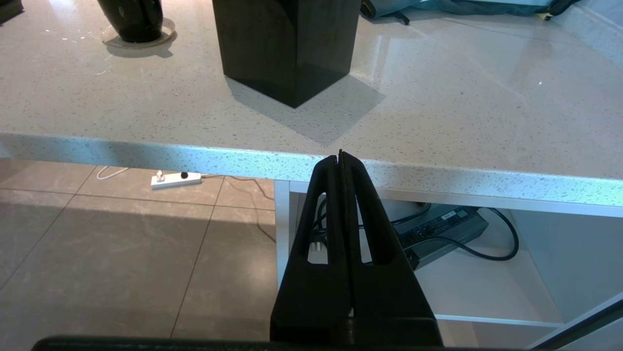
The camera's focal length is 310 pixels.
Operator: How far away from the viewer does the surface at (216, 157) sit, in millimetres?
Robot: 336 mm
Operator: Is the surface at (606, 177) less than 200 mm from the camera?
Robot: no
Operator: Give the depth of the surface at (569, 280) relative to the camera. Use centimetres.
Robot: 62.3 cm
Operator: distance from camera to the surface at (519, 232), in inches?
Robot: 29.8 in
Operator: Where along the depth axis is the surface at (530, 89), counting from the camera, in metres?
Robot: 0.478 m
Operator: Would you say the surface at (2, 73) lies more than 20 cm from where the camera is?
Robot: yes
